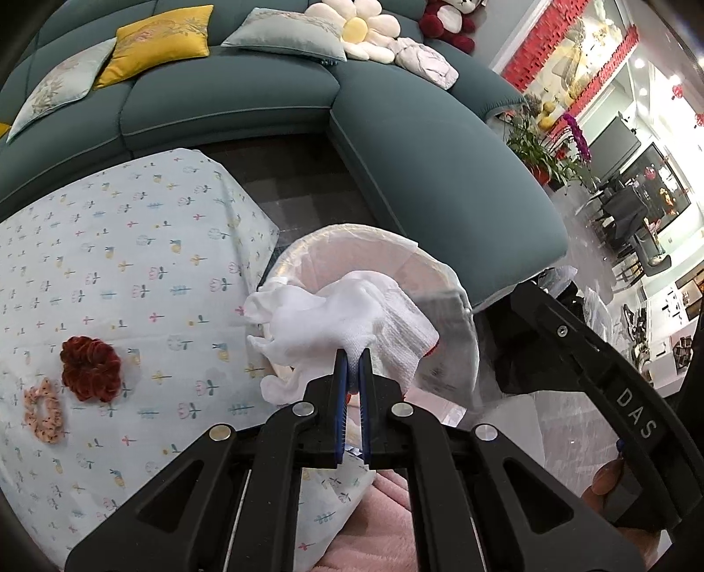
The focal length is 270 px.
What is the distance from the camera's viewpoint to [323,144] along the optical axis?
110.9 cm

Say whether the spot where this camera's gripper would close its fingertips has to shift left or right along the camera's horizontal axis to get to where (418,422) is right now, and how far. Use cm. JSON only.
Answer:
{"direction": "right", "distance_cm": 1.9}

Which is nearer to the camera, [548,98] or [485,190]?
[485,190]

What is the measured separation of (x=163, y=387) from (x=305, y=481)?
159mm

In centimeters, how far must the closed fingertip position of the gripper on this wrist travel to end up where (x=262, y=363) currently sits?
14.6

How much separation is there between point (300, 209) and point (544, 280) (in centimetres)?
91.0

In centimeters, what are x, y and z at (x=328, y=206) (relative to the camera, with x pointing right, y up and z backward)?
(-9.1, 28.9, -95.6)

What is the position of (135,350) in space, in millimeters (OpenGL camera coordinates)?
(-216, -64, -199)

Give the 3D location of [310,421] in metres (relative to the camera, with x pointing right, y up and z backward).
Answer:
(-0.013, -0.041, -0.074)

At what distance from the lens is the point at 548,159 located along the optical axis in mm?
1250

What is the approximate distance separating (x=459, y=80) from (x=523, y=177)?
0.721 meters

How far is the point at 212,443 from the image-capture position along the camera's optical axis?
0.060m

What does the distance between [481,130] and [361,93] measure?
1.604 feet

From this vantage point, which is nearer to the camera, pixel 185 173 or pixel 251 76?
pixel 185 173

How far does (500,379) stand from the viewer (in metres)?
0.846

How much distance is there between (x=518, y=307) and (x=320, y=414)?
10.8 centimetres

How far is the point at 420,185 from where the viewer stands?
0.557 m

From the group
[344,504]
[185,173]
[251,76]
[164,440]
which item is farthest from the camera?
[251,76]

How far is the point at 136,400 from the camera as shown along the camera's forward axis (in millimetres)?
179

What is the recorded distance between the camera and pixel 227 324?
0.246 metres

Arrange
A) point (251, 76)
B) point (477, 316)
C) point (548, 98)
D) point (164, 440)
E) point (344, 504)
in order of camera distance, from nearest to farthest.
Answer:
point (164, 440) < point (344, 504) < point (251, 76) < point (477, 316) < point (548, 98)

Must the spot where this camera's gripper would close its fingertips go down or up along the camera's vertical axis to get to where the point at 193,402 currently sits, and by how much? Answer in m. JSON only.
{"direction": "down", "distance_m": 0.072}

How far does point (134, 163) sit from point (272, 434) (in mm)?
455

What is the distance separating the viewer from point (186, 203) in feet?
0.952

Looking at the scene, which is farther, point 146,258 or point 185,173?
point 185,173

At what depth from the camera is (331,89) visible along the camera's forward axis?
2.326 feet

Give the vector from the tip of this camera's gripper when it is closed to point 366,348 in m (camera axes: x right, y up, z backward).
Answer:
(0.006, 0.007, 0.013)
